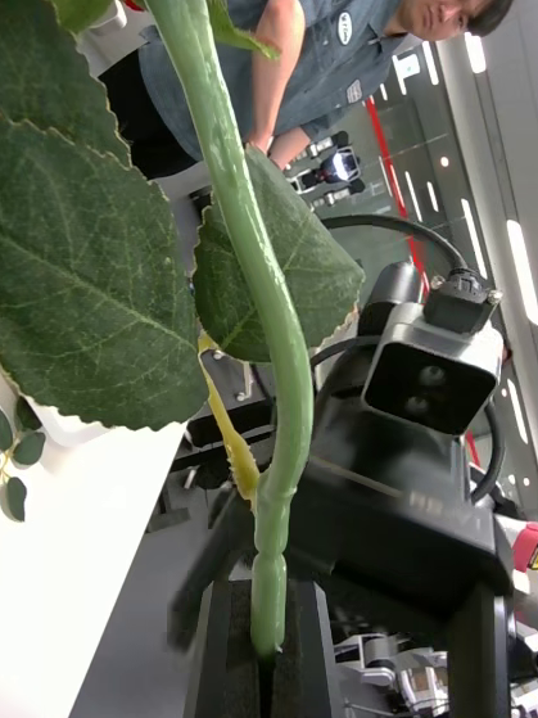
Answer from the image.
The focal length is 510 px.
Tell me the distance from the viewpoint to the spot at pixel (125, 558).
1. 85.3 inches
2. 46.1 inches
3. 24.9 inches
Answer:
3. 24.9 inches
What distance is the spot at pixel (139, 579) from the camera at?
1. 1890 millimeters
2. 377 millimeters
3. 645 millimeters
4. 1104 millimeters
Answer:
1. 1890 millimeters
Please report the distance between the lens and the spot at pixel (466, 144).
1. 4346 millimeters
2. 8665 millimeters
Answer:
1. 4346 millimeters
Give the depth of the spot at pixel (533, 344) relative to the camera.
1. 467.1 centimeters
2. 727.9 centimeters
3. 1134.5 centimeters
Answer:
1. 467.1 centimeters
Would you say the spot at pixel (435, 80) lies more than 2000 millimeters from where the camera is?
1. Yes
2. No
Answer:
1. Yes
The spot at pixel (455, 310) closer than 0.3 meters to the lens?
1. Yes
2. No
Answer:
1. Yes
